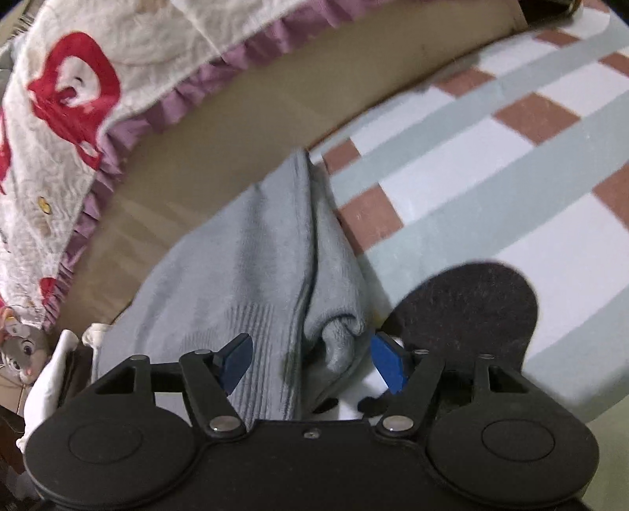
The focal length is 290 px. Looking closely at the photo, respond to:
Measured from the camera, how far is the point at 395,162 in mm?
275

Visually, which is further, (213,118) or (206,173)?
(206,173)

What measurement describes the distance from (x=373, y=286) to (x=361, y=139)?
8.41 inches

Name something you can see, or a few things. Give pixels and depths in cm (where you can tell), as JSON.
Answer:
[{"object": "checked blanket", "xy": [491, 165], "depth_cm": 19.5}, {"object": "plush toy", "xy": [20, 350]}, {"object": "hanging quilt", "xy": [71, 118]}]

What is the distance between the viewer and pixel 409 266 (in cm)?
20.8

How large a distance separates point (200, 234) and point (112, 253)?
0.297 meters

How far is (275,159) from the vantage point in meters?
0.421

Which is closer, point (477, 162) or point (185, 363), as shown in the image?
point (185, 363)

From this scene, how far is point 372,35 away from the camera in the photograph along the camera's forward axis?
27.9cm

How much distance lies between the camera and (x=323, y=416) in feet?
0.586

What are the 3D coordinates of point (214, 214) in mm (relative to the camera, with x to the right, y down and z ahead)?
(-159, -107, 483)

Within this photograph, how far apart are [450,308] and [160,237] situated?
1.675ft

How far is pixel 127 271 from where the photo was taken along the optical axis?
1.844 ft

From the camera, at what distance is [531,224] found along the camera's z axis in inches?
6.08

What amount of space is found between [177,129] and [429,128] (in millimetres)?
336

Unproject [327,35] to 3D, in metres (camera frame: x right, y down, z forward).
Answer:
(0.027, -0.303, 0.279)

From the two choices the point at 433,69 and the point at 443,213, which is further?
the point at 433,69

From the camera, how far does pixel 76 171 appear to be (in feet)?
1.201
